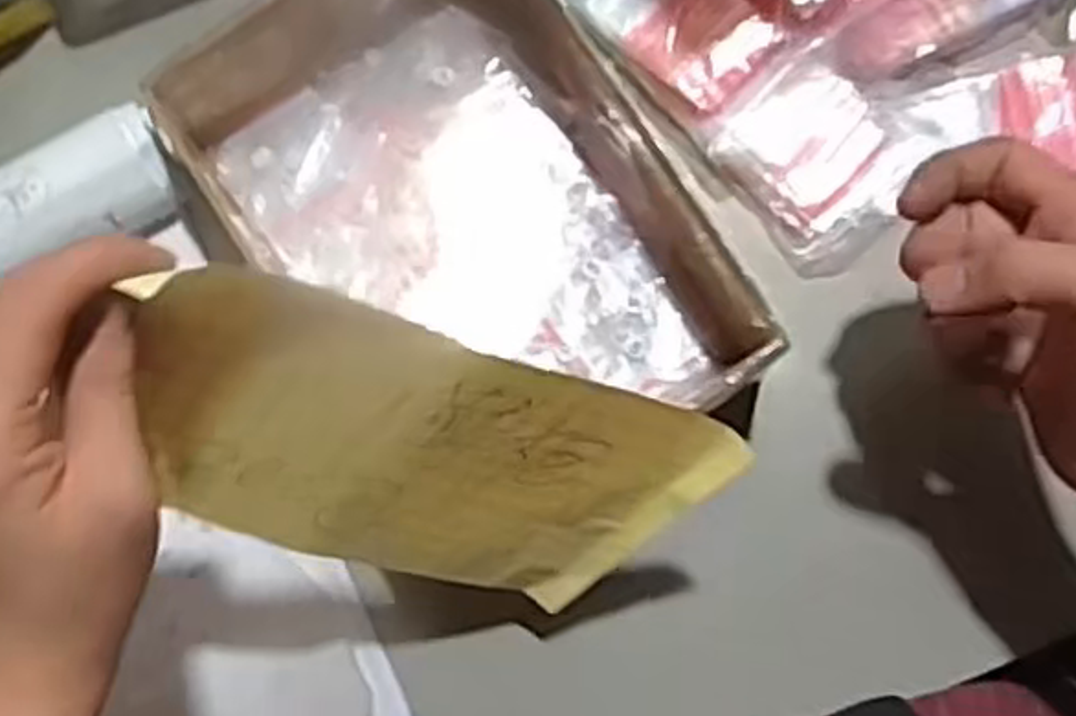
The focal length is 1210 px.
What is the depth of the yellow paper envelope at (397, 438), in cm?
42.5
